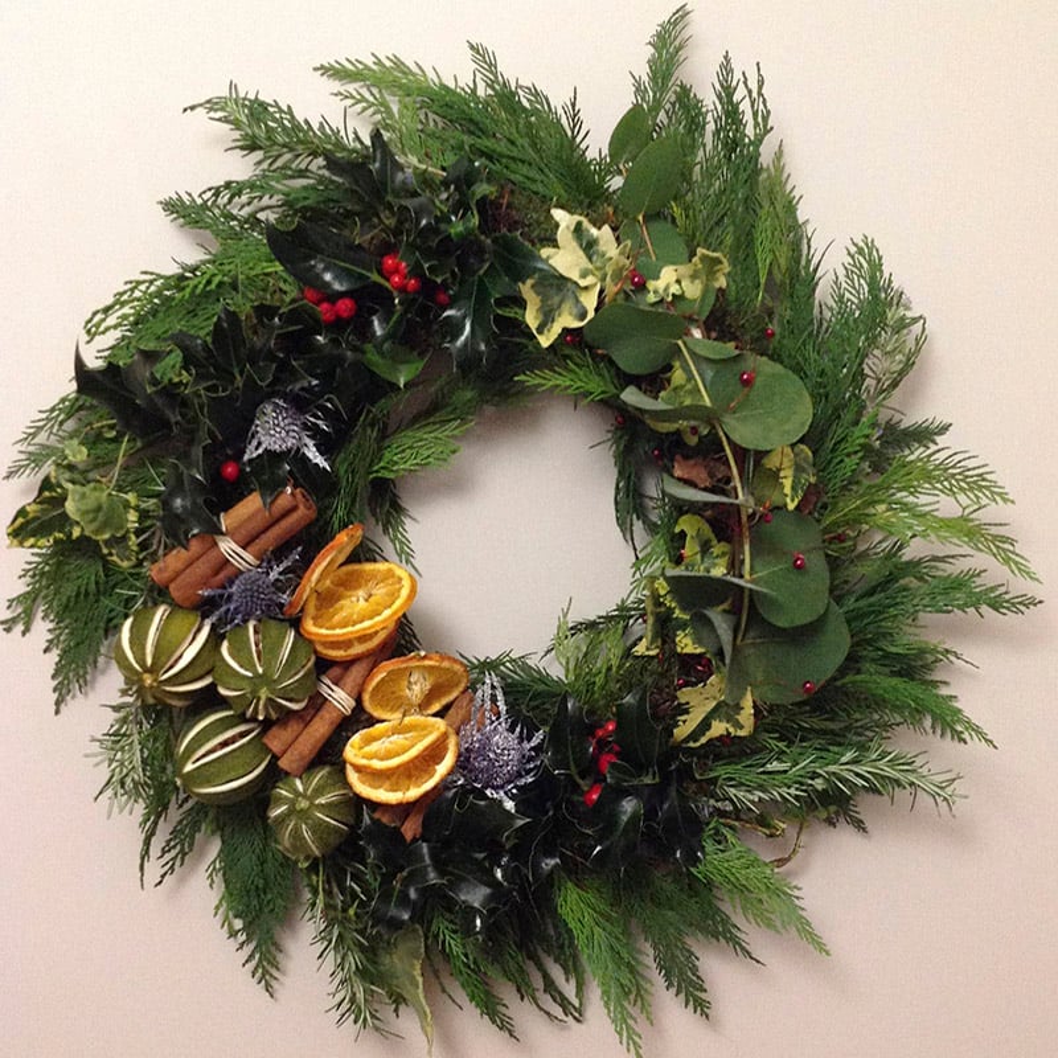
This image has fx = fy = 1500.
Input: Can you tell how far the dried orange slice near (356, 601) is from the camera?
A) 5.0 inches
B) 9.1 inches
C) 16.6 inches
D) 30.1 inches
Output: D) 30.1 inches
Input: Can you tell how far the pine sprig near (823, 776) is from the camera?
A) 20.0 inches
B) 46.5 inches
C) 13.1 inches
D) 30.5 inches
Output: D) 30.5 inches
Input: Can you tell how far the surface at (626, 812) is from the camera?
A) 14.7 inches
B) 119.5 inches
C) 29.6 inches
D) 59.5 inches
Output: C) 29.6 inches
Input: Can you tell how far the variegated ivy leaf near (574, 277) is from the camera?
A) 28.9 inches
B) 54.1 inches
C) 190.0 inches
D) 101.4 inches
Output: A) 28.9 inches
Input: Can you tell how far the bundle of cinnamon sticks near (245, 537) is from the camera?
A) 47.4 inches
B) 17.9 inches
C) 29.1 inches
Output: C) 29.1 inches
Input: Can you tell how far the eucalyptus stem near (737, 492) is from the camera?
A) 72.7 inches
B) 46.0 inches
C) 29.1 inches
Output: C) 29.1 inches
